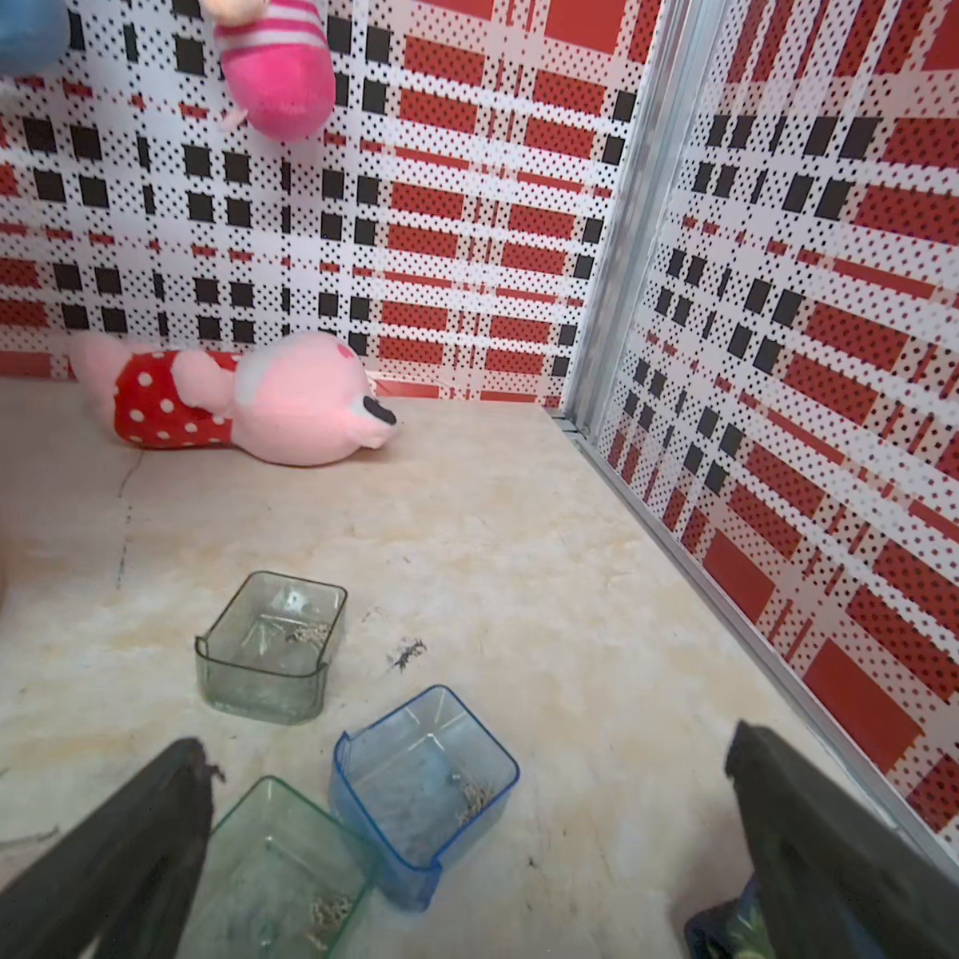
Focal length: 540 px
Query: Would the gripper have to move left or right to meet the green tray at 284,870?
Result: Left.
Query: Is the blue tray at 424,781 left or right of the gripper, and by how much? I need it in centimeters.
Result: Left: 1.9 centimeters.
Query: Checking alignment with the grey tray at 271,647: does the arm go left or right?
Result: Left.
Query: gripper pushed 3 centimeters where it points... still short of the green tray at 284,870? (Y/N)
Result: Y.
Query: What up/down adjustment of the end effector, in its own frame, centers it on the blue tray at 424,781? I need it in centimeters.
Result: Down: 12.3 centimeters.
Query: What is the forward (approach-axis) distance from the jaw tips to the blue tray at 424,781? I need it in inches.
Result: 3.4 inches.
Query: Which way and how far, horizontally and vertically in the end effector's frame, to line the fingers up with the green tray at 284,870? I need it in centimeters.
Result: Left: 6.6 centimeters, then down: 11.7 centimeters.
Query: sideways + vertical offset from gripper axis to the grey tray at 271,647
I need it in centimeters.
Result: Left: 10.0 centimeters, then down: 10.7 centimeters.
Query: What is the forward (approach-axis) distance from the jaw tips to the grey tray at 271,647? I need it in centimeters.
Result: 14.2 centimeters.
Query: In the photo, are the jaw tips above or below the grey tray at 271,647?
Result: Below.
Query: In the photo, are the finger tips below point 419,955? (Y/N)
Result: N.
